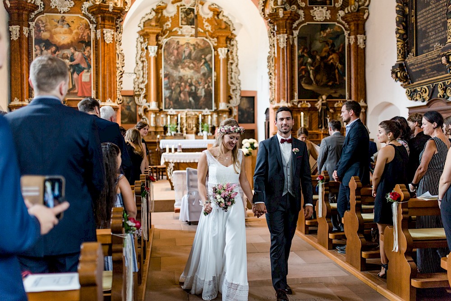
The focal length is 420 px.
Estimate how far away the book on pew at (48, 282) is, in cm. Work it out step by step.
Endpoints: (23, 283), (79, 280)
Actual span ≈ 20.7 cm
Span in pixels = √((79 - 23)² + (283 - 280)²) = 56 px
Distance from the camera = focal length · actual span / span in pixels = 420 · 20.7 / 56 = 155.2 cm
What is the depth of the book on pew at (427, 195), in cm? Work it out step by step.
Endpoints: (416, 196), (438, 196)
Actual span ≈ 22.8 cm
Span in pixels = 438 - 416 = 22 px
Distance from the camera = focal length · actual span / span in pixels = 420 · 22.8 / 22 = 435.3 cm
